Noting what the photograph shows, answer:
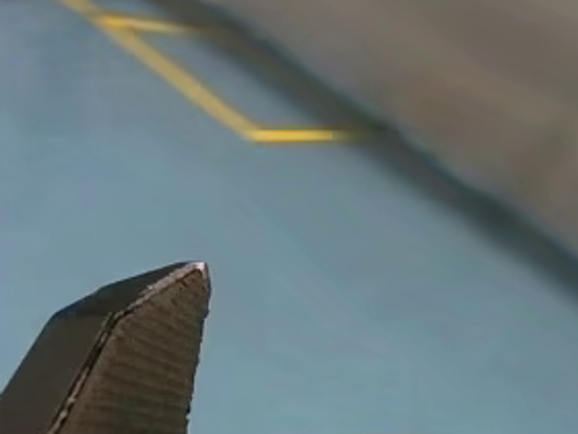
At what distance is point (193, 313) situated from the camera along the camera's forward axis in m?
0.10

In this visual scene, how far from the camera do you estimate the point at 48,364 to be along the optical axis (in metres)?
0.08

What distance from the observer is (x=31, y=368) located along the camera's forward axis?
0.08m

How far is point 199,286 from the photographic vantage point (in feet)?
0.35
